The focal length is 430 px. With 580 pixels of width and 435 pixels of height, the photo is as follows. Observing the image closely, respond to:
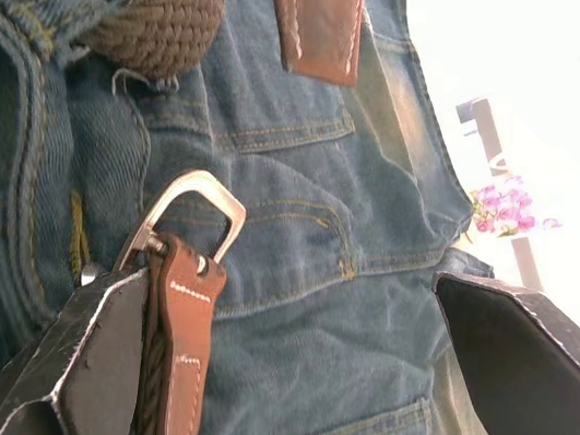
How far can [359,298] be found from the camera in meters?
0.230

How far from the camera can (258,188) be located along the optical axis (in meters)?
0.185

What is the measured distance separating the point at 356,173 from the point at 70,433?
0.743 ft

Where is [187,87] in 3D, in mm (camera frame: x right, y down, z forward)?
(-36, -45, 152)

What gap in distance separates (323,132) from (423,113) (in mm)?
233

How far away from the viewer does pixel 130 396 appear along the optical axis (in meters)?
0.085

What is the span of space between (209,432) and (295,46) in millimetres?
122

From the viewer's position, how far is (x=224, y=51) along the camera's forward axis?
188 mm

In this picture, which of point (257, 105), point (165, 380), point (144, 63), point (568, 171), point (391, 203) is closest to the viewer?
point (165, 380)

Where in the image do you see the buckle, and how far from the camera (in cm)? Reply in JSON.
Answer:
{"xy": [187, 218], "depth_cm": 14.0}

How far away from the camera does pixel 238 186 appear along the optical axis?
0.576ft

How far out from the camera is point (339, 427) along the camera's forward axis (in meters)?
0.190

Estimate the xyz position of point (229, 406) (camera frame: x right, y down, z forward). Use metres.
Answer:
(-0.021, 0.065, 0.144)

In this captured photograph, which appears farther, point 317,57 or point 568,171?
point 568,171

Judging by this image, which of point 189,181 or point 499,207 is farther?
point 499,207

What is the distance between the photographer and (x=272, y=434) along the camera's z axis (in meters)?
0.159

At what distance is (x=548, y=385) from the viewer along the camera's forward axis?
0.225ft

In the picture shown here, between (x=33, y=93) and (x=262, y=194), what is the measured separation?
0.099m
